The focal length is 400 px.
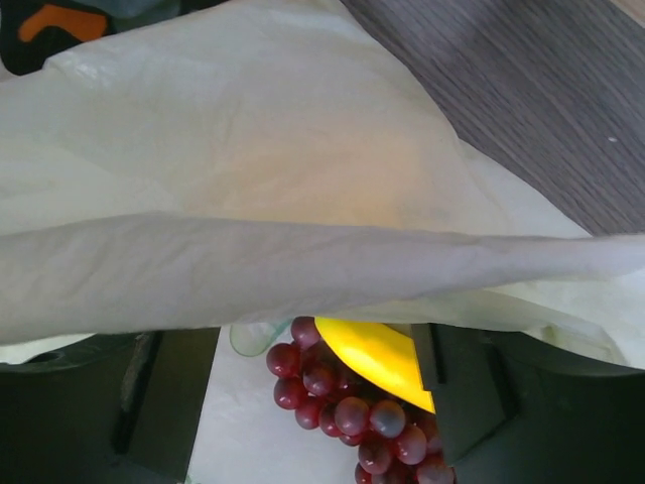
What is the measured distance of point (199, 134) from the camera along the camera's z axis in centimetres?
14.8

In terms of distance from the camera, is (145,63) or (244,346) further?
(244,346)

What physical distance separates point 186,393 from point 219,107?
0.338 ft

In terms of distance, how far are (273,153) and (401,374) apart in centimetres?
14.4

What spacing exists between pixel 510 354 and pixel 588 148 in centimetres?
13.6

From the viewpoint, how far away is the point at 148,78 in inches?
5.91

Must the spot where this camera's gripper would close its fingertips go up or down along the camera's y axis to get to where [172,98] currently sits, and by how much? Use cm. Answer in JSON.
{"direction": "up", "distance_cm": 7.3}

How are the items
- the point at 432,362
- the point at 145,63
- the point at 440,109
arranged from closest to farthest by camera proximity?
the point at 432,362
the point at 145,63
the point at 440,109

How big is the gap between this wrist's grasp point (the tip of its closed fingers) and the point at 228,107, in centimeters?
7.8

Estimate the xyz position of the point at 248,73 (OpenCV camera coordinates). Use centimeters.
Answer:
(-3.0, -6.7, 15.6)

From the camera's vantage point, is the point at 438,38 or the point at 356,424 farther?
the point at 356,424

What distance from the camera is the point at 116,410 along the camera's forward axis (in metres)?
0.07

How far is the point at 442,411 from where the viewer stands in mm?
114

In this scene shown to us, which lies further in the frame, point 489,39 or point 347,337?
point 347,337

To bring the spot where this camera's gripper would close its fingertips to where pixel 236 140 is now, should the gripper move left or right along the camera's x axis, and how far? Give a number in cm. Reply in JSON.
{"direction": "left", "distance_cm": 3.0}

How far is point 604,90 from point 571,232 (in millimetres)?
63

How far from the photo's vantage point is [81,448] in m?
0.07

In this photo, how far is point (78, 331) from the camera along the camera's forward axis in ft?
0.30

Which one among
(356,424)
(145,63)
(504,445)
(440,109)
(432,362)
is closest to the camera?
(504,445)

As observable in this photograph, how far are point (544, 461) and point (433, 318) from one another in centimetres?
3.9

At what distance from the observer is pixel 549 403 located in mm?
61

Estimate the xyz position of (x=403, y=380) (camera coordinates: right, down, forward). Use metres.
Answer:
(0.045, 0.078, 0.221)

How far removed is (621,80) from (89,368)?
0.20 metres

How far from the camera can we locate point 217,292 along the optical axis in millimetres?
89

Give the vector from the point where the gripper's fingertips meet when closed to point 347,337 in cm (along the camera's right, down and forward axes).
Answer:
(1.6, 3.8, 8.1)

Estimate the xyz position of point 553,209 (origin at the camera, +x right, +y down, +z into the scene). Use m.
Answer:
(0.109, -0.015, 0.185)

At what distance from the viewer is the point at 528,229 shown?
18.0 centimetres
